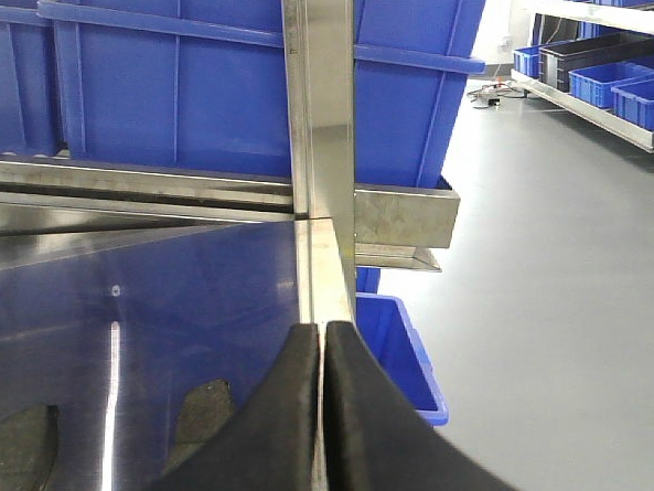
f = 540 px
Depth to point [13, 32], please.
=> 23 inches
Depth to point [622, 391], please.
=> 59 inches
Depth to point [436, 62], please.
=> 23 inches
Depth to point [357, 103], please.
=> 24 inches
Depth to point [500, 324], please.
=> 70 inches
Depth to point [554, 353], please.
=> 65 inches
